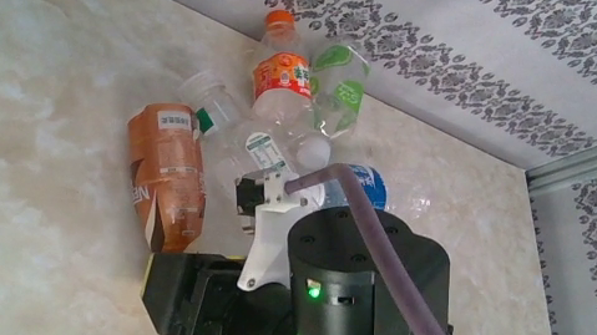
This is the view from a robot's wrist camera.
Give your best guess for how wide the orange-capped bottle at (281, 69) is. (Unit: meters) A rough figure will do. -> 0.05 m
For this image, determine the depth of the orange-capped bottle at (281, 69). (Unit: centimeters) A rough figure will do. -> 47 cm
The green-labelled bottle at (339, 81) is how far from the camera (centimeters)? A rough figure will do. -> 51 cm
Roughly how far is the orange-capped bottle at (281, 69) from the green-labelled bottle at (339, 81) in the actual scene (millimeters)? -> 74 mm
